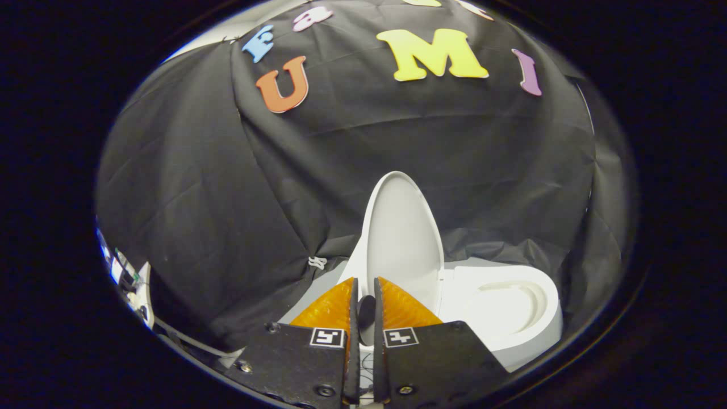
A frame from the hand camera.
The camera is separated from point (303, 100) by 69.2 cm.
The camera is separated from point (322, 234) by 121.9 cm.
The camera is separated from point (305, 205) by 107.7 cm.
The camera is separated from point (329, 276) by 120.2 cm.
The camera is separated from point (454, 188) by 83.7 cm.
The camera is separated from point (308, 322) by 7.2 cm.
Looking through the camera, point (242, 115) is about 70.8 cm away.
